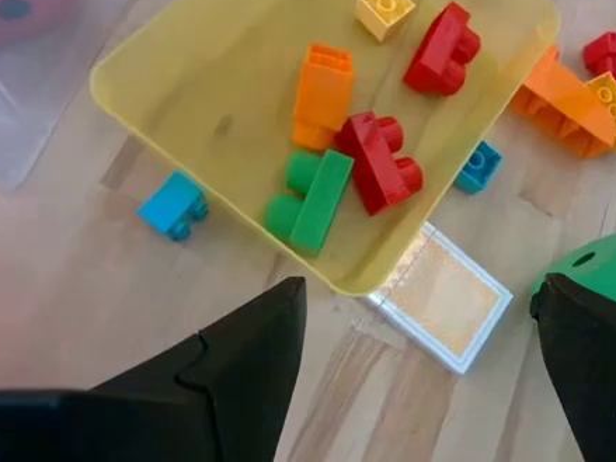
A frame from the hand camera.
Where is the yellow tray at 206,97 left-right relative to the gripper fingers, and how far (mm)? left: 127 mm
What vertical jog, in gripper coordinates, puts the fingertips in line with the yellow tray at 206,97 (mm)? up: 25 mm
